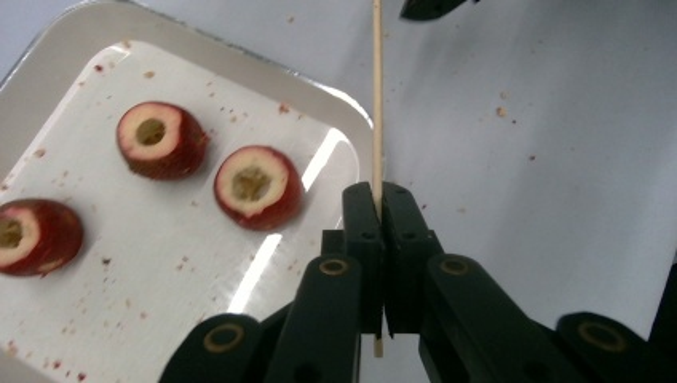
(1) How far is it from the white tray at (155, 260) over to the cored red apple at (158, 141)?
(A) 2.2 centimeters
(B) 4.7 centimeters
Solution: B
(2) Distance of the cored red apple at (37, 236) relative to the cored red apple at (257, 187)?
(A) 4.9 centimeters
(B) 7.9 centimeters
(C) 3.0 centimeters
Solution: B
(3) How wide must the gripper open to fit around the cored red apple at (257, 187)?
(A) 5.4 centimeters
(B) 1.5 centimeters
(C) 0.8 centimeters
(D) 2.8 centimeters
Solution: D
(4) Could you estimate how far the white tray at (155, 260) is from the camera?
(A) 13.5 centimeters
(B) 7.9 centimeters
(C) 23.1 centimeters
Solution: A
